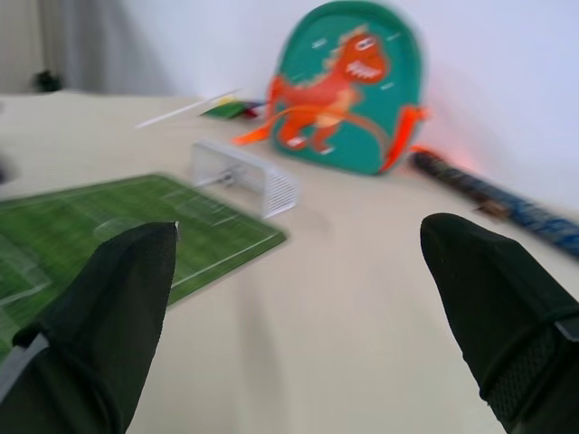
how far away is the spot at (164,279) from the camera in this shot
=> 93 millimetres
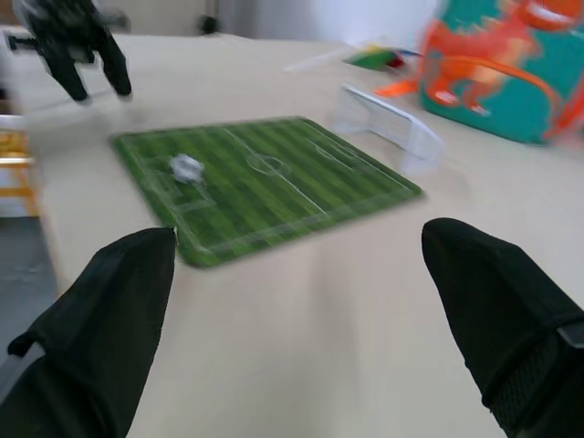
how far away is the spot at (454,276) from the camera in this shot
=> 84 millimetres
